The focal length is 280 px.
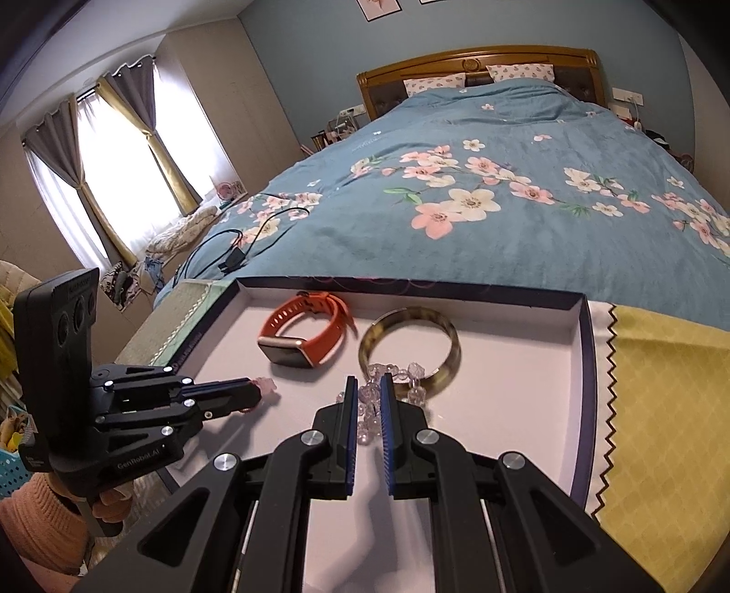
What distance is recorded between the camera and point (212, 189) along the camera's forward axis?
2.174m

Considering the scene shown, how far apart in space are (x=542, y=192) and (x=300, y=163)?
3.639 ft

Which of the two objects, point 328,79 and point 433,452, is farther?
point 328,79

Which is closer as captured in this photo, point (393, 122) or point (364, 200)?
point (364, 200)

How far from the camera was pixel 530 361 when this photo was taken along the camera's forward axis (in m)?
0.139

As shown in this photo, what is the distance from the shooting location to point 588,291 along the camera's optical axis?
0.236 metres

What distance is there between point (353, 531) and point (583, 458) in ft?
0.363

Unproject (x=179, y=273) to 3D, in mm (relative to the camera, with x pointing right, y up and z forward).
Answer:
(-686, 154, 854)

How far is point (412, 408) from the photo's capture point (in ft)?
0.321

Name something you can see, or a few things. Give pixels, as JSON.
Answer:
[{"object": "clear crystal bead bracelet", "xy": [372, 397]}]

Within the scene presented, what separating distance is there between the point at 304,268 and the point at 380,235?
13.2 cm

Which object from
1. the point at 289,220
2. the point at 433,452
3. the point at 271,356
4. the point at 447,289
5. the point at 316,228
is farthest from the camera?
the point at 289,220

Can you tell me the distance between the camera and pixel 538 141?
615 millimetres

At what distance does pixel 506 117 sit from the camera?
0.881 m

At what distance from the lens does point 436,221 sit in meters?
0.378

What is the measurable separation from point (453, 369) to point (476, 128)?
90.3 centimetres

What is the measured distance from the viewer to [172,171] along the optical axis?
5.785ft

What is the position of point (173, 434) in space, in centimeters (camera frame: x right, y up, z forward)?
(-9.9, -6.0, 10.9)
